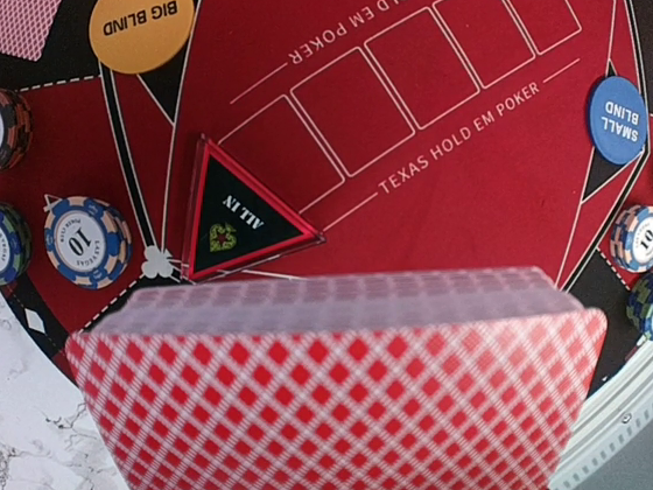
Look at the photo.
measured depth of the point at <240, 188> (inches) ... 6.3
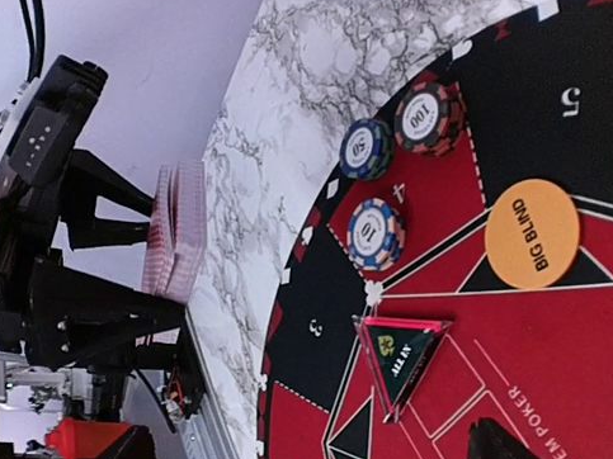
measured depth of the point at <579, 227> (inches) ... 6.2
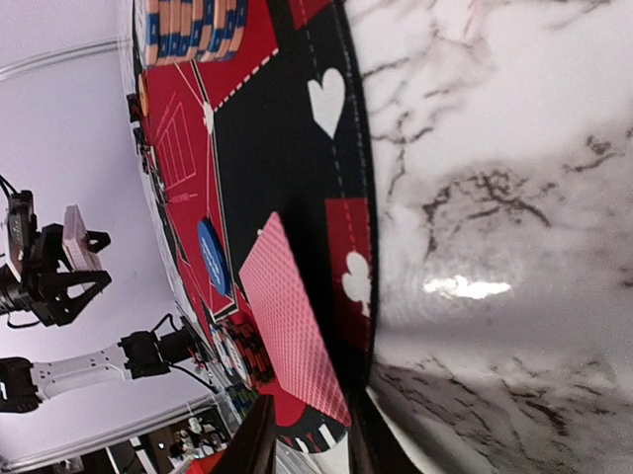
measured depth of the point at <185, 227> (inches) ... 11.3
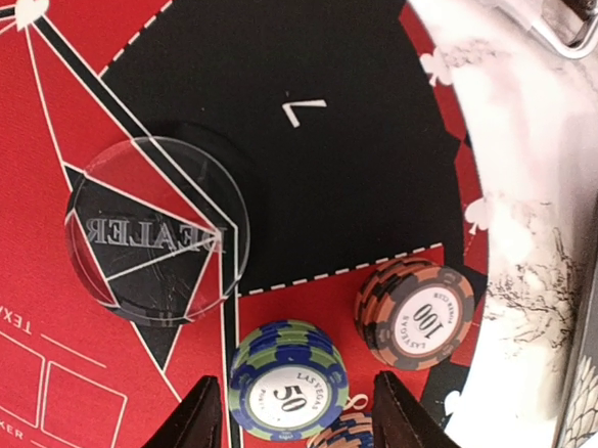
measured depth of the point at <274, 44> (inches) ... 4.1
